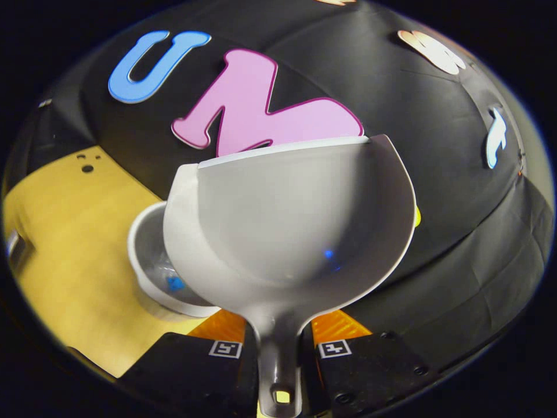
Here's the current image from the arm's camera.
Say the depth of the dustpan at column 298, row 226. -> 5.8 in.
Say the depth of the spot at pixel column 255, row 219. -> 6.1 in.
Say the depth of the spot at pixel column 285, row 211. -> 6.0 in.
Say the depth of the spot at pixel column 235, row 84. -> 11.4 in.
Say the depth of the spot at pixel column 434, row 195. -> 15.1 in.
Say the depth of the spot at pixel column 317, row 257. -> 5.5 in.
